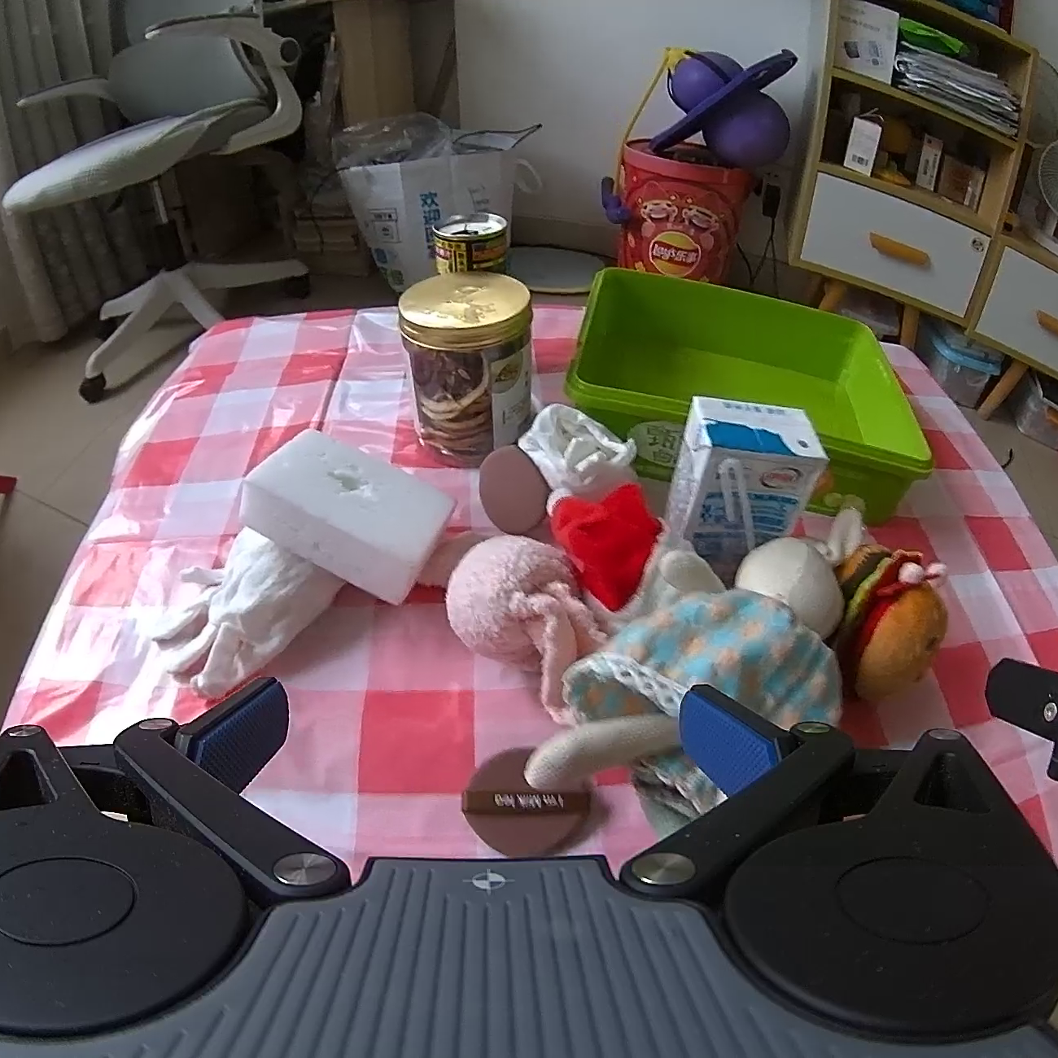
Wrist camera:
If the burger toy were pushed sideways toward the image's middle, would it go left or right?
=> left
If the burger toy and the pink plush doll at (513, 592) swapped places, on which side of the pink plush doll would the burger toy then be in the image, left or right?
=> left
